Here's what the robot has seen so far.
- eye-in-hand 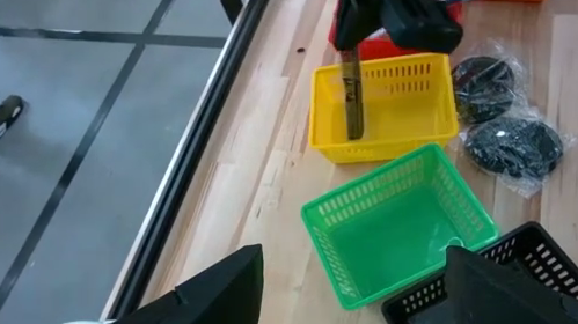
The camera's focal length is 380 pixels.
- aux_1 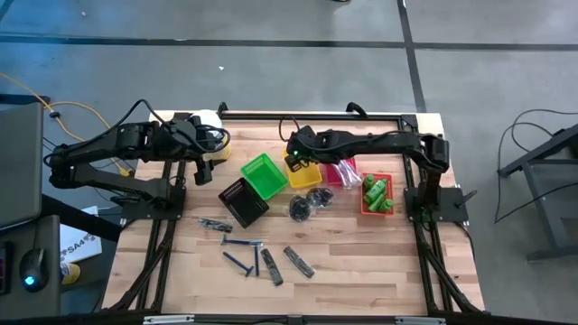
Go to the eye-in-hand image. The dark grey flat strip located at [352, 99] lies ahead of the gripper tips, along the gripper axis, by 12.3 in.
